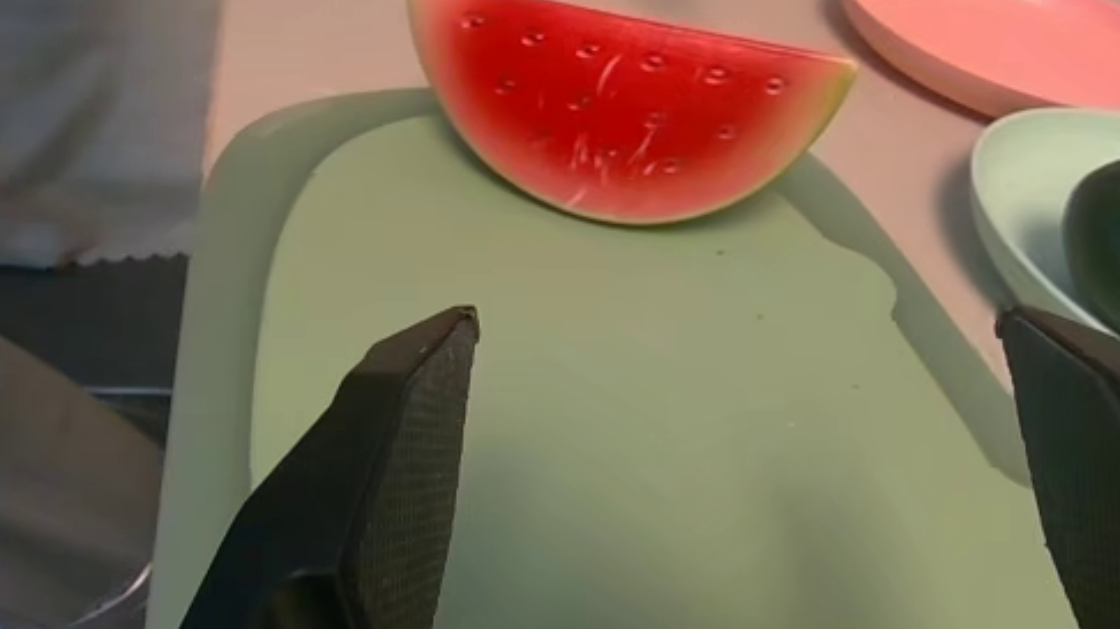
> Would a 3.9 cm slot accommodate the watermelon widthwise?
no
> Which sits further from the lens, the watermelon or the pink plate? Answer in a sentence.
The pink plate is the more distant one.
